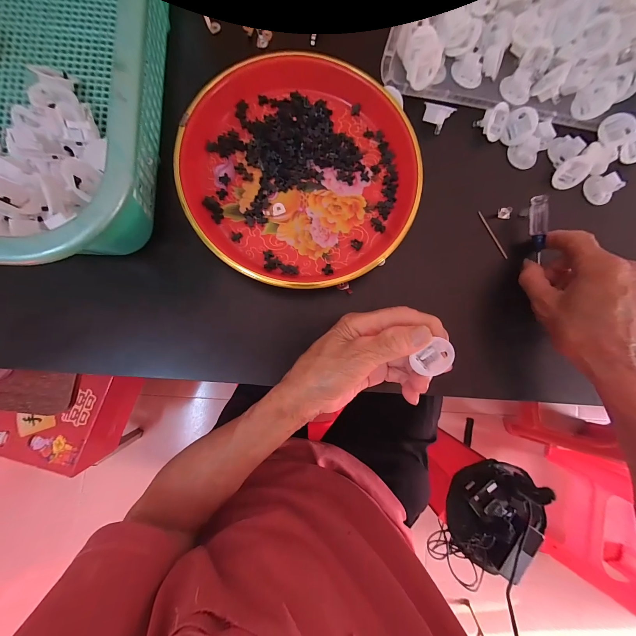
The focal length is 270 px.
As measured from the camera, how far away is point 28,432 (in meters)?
0.60

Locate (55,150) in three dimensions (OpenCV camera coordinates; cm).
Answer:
(-21.7, -13.8, 22.3)

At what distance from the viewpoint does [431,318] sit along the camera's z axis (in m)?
0.21

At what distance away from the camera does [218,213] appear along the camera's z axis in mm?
257

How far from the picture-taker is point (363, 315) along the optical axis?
0.22 m

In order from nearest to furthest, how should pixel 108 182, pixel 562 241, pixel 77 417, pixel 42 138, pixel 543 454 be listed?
pixel 108 182 < pixel 42 138 < pixel 562 241 < pixel 77 417 < pixel 543 454

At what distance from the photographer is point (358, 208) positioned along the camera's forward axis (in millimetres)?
271

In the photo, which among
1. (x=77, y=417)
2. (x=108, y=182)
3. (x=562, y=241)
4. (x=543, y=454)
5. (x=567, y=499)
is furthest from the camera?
(x=543, y=454)

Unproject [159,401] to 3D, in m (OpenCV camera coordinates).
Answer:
(-0.597, 0.316, 1.015)

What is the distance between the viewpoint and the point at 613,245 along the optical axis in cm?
42.3

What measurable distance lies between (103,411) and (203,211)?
61.8 centimetres

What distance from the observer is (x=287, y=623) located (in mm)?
165

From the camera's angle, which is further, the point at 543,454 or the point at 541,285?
the point at 543,454

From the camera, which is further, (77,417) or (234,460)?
(77,417)

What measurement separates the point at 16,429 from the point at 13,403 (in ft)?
0.92

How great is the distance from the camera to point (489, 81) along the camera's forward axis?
0.901 ft

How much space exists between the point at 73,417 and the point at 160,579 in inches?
23.37

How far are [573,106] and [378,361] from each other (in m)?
0.36

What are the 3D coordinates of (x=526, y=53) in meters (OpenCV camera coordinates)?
(0.208, -0.264, 0.269)

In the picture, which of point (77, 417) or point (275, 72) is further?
point (77, 417)

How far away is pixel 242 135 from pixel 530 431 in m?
1.23

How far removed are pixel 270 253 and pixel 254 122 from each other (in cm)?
13.2

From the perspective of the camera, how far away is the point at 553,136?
0.29 metres
